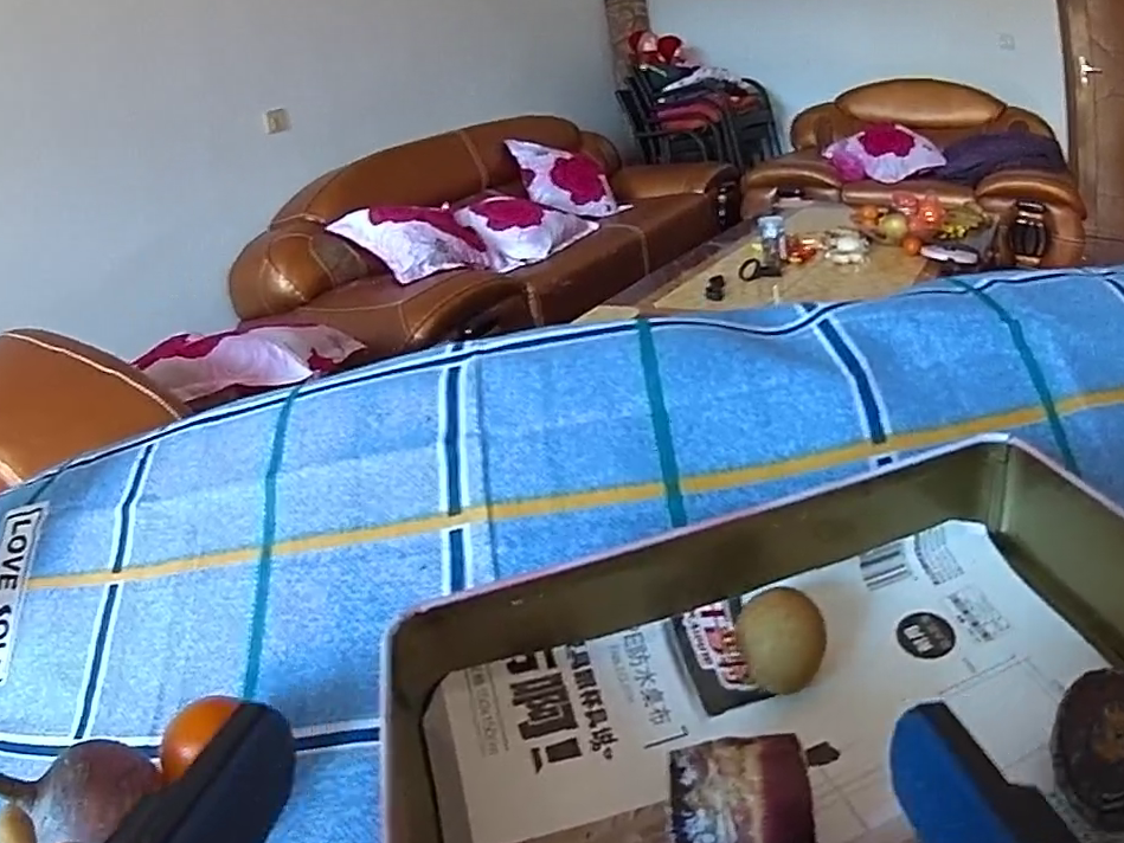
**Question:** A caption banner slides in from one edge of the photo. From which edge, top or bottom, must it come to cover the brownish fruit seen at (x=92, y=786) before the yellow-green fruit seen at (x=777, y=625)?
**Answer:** Bottom.

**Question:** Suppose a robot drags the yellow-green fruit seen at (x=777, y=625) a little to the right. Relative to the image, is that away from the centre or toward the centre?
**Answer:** Away from the centre.

